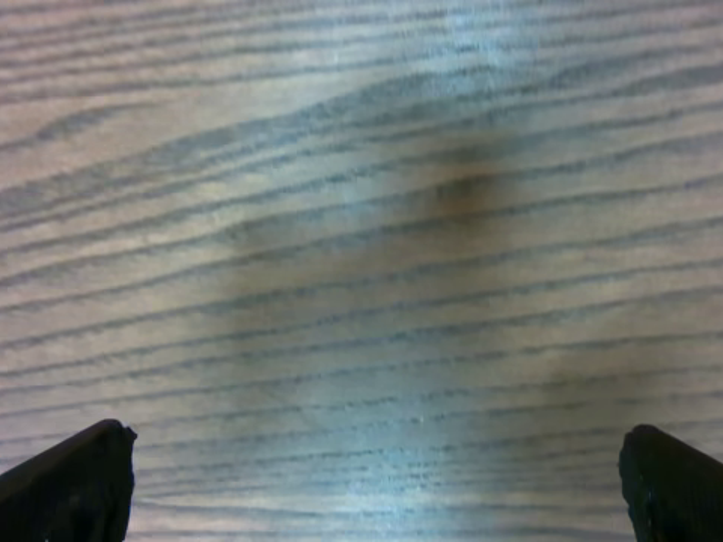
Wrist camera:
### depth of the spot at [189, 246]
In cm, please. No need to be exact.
approximately 14cm

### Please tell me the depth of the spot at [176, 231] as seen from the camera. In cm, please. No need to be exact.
approximately 14cm

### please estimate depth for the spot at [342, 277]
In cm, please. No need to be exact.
approximately 13cm

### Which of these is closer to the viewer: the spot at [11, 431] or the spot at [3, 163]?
the spot at [3, 163]

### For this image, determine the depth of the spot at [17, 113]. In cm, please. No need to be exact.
approximately 13cm

